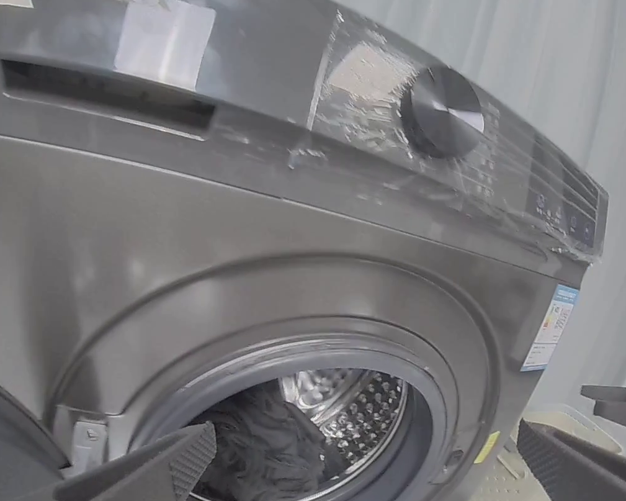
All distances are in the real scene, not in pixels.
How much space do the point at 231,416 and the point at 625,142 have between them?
1.540 meters

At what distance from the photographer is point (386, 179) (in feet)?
0.621

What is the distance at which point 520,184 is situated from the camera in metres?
0.224

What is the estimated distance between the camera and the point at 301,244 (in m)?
0.190

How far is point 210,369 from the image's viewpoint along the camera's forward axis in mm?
205

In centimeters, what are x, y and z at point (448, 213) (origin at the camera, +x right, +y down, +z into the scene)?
(9.3, -2.7, 21.0)

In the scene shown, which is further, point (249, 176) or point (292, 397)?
point (292, 397)

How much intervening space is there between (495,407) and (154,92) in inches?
16.70

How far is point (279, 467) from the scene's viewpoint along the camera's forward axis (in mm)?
397

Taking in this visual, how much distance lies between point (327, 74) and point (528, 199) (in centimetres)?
18.9

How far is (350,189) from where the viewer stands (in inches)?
7.33

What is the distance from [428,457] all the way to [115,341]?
0.329 m

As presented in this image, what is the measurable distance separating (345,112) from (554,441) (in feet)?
0.563

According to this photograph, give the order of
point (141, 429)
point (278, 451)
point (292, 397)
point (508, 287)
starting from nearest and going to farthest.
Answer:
point (141, 429) → point (508, 287) → point (278, 451) → point (292, 397)

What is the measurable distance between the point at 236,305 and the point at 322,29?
169 mm

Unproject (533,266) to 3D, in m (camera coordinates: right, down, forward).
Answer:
(0.205, 0.013, 0.258)

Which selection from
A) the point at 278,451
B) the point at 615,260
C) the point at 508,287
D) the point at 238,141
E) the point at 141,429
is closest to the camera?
the point at 238,141

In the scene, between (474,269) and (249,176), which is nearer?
(249,176)

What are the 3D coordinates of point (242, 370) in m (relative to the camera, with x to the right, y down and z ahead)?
(-0.048, 0.080, 0.208)

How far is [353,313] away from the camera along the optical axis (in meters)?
0.227

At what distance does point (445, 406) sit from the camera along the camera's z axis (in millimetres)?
292

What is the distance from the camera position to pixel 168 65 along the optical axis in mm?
138

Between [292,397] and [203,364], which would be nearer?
[203,364]
